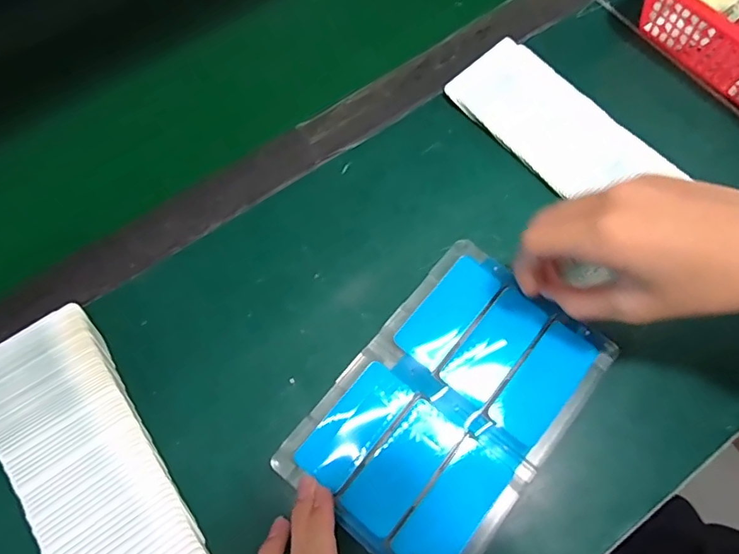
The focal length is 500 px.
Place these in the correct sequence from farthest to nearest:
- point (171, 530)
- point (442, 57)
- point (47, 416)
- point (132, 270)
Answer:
1. point (442, 57)
2. point (132, 270)
3. point (47, 416)
4. point (171, 530)

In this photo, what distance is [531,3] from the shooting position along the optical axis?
1.544ft

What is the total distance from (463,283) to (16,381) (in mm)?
311

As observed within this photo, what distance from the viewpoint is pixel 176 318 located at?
375 millimetres

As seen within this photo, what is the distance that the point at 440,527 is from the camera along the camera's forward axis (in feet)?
0.963

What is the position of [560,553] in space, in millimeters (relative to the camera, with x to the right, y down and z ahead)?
(120, 174, 299)

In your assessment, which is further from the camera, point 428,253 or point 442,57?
point 442,57

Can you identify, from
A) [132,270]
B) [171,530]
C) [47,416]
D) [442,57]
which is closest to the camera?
[171,530]

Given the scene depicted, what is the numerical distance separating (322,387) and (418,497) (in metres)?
0.100

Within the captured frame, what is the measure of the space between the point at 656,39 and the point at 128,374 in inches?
20.21

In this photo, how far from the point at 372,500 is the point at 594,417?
161 mm

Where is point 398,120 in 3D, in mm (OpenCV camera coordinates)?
(25, -131, 424)

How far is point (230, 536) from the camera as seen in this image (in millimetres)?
311

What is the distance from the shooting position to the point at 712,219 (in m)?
0.228

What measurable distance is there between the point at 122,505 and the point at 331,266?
0.209 meters

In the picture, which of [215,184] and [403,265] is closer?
[403,265]

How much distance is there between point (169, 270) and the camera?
39.2 centimetres

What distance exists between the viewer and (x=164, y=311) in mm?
379

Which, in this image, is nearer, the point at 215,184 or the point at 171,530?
the point at 171,530

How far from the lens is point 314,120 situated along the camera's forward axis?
0.439 m

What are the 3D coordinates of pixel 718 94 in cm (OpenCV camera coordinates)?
(29.9, -15.6, 41.9)

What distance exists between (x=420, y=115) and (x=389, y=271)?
0.471 feet

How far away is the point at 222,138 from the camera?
0.647m
